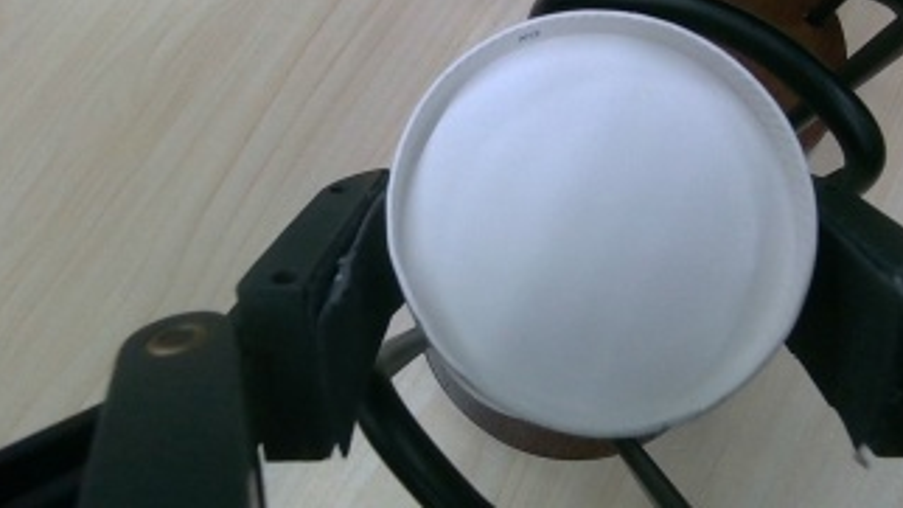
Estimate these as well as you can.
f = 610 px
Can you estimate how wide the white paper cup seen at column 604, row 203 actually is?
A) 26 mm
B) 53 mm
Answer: B
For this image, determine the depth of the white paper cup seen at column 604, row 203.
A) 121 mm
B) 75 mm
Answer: B
